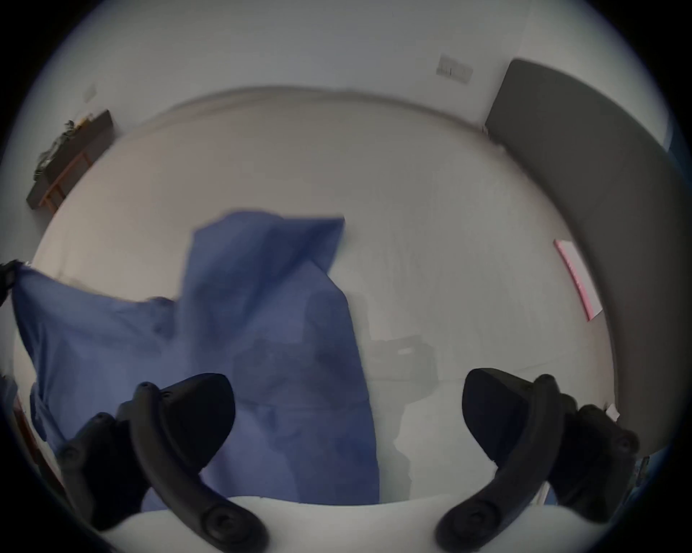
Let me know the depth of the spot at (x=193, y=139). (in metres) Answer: 0.341 m.
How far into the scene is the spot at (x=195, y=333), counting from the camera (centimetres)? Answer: 14.9 cm.
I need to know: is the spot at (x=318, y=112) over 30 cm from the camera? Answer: Yes.
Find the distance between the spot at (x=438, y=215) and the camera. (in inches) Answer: 10.5 in.
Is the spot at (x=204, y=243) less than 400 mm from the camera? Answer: Yes.
